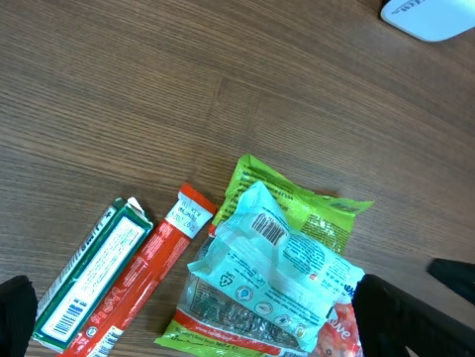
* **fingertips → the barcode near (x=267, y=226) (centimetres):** 14
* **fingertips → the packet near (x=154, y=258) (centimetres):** 15
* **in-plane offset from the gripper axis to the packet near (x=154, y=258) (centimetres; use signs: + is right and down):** [-3, 8]
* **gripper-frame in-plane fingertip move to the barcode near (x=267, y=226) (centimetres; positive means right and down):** [5, 6]
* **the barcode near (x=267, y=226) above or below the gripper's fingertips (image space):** above
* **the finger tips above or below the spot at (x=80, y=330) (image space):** above
